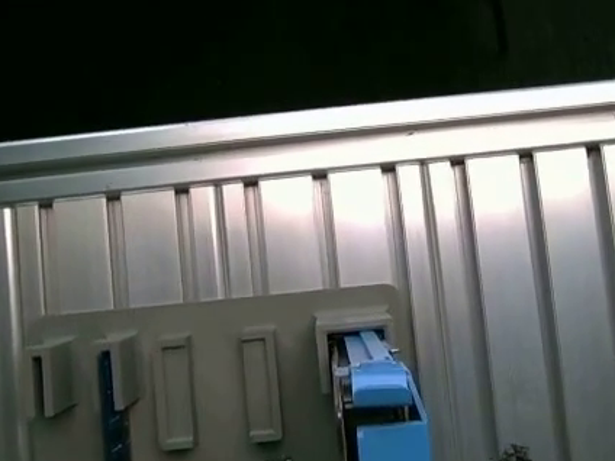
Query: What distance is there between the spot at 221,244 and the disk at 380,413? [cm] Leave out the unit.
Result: 17.5
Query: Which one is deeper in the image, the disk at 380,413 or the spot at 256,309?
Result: spot at 256,309
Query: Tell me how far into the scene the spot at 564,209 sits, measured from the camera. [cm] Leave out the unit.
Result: 31.8
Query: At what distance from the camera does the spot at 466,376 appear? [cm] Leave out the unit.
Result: 31.7
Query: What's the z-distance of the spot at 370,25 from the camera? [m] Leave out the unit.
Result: 1.079
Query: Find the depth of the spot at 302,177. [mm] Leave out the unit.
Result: 325
